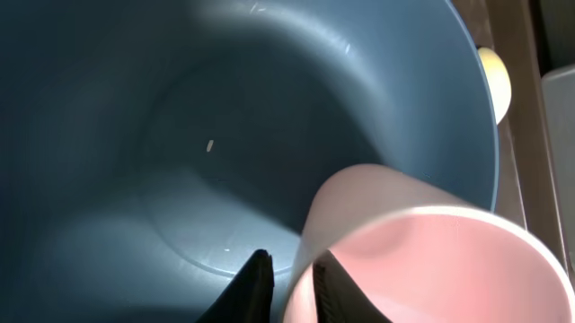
<question>Would you say point [8, 138] sits under 2 inches away from the camera?</question>
<answer>Nope.</answer>
<question>What is the true 3D distance from point [349, 76] to point [205, 73]? No need to be exact.</question>
<answer>3 inches.</answer>
<question>How distant is point [8, 138] from point [242, 186]? No need to be exact.</question>
<answer>4 inches.</answer>
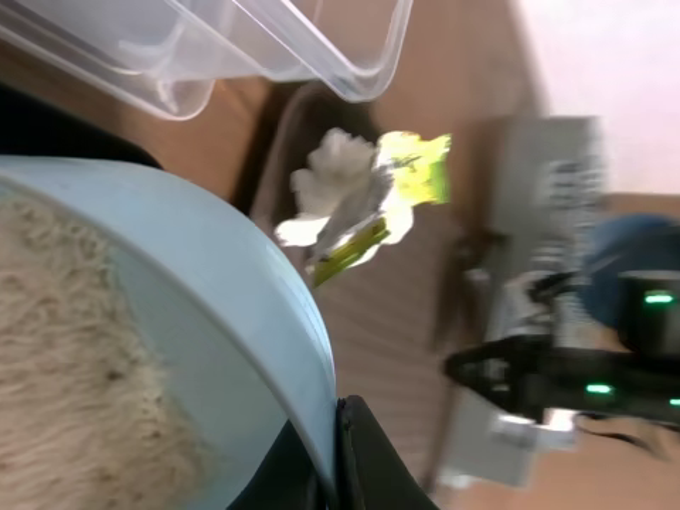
<question>Would you say point [370, 381] sits under 39 inches away from the camera?</question>
<answer>Yep.</answer>
<question>What is the true 3D distance from point [254, 191] to point [534, 206]? No need to be exact.</question>
<answer>17 inches.</answer>
<question>How distant is point [140, 99] from point [370, 381]? No need to be exact.</question>
<answer>11 inches.</answer>
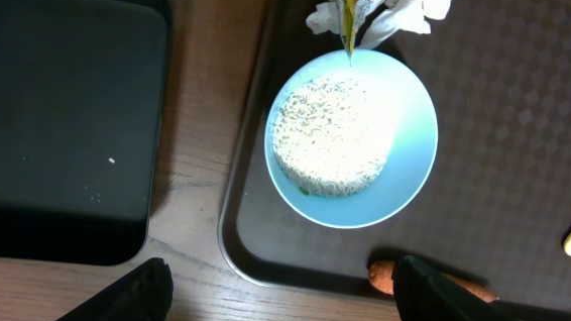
<question>Would you say point [467, 22] sits under 4.8 inches away from the camera?</question>
<answer>Nope.</answer>
<question>What is the true 3D distance from point [538, 183] to point [252, 227]? No need to be exact.</question>
<answer>10 inches.</answer>
<question>How distant is point [205, 14] from point [360, 204]? No need to be exact.</question>
<answer>7 inches.</answer>
